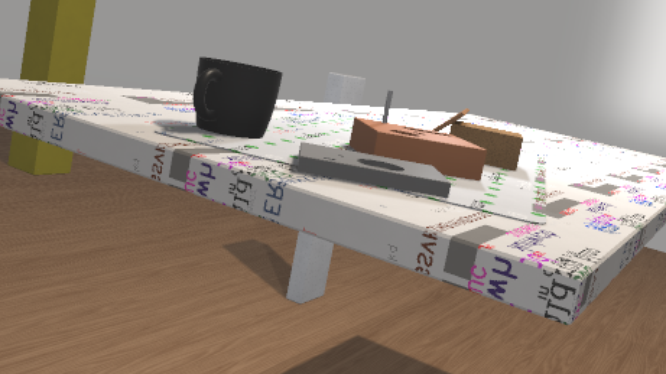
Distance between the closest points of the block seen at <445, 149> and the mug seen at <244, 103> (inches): 3
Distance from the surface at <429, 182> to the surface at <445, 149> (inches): 5
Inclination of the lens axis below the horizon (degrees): 11
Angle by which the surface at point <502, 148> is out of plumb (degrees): 0
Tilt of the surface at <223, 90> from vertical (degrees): 5
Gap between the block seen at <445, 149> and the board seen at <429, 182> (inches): 1
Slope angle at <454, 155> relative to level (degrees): 90
